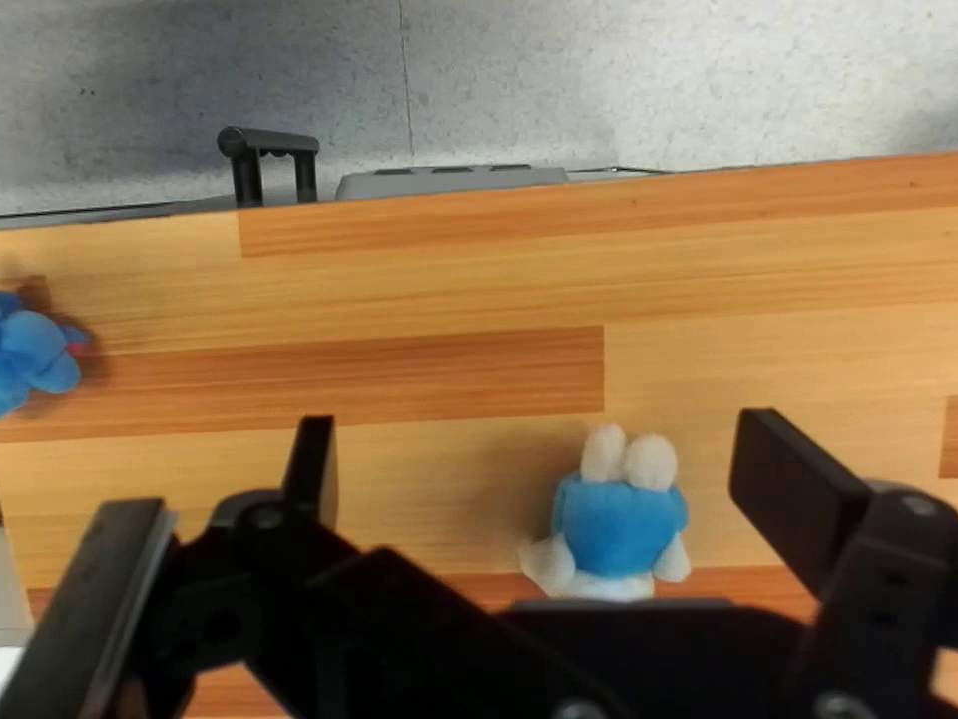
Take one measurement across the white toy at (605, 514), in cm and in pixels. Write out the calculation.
True size ≈ 4.4 cm
Opposite edges: (551, 517), (686, 510)
Size in pixels = √((686 - 551)² + (517 - 510)²) = 135 px
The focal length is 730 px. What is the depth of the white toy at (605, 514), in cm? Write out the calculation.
Depth = focal length × true size / size in pixels = 730 × 4.4 / 135 = 23.8 cm
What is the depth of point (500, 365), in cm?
25.1
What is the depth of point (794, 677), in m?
0.074
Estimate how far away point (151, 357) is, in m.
0.260
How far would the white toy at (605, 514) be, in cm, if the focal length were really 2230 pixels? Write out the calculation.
Depth = focal length × true size / size in pixels = 2230 × 4.4 / 135 = 72.7 cm
